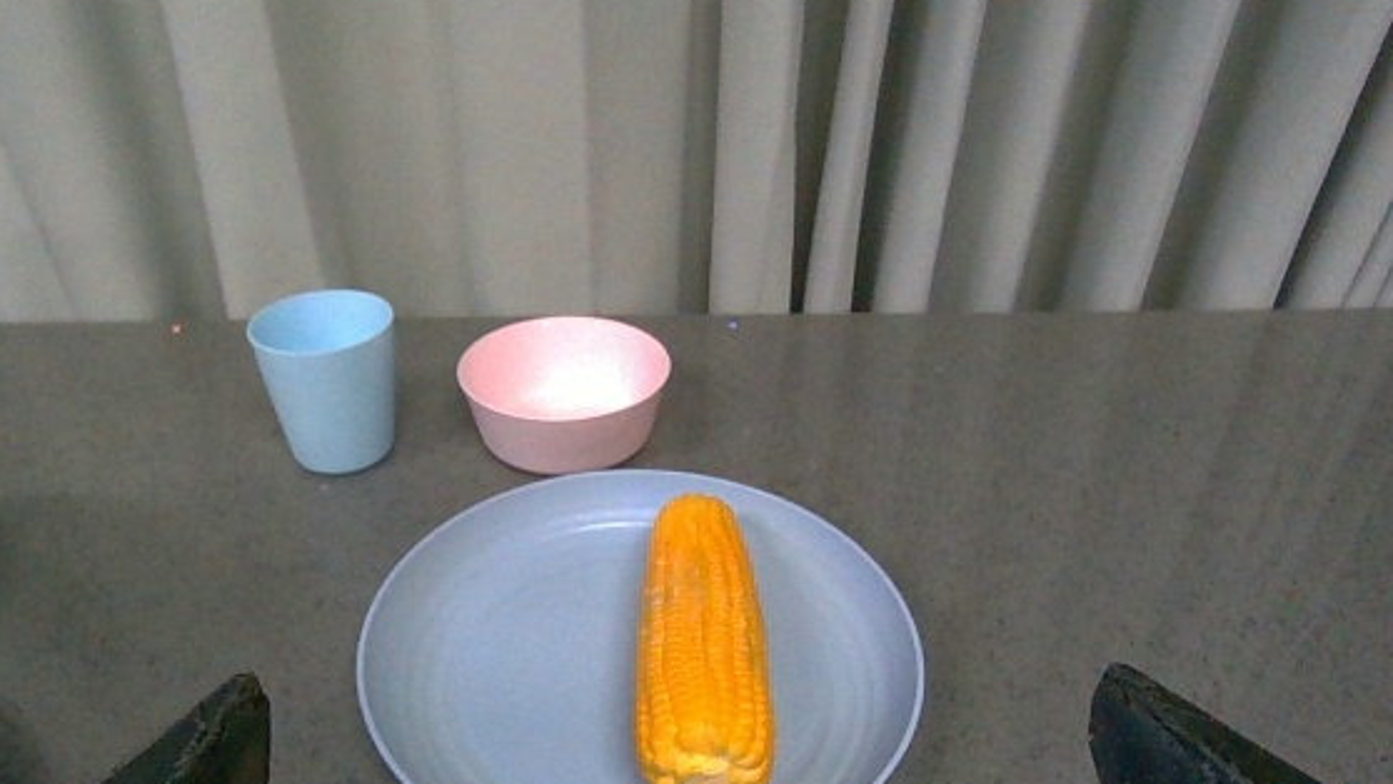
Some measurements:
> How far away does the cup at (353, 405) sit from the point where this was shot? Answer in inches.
20.6 in
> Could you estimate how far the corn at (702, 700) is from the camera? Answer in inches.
13.5 in
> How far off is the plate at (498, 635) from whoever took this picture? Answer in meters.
0.431 m
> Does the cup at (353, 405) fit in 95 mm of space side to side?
Yes
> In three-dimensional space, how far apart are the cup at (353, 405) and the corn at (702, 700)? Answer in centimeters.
26.9 cm
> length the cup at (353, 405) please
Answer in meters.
0.102 m
